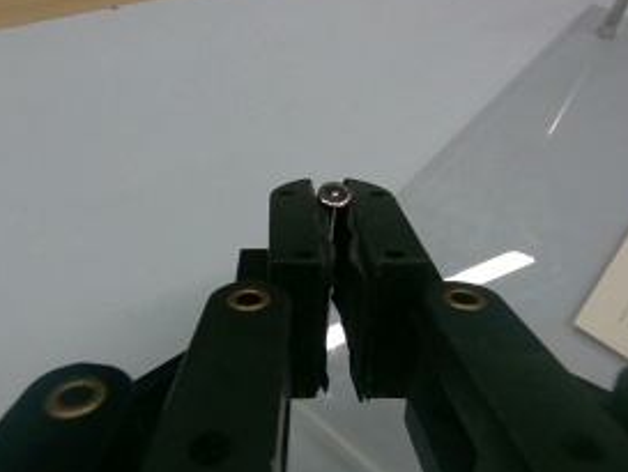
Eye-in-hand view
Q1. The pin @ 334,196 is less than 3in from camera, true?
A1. no

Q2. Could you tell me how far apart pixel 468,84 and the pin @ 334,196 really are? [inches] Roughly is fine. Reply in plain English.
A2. approx 6in

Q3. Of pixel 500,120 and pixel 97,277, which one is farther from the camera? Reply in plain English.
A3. Pixel 500,120.

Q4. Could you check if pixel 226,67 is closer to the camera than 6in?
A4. no

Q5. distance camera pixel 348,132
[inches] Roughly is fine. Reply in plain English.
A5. Around 8in.

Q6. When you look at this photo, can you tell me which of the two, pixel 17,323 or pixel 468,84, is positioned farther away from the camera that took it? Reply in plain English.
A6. It would be pixel 468,84.

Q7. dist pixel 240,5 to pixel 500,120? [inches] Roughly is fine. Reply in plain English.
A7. Somewhere around 6in.

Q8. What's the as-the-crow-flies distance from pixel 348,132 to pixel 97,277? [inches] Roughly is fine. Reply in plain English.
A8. About 4in, straight-line.

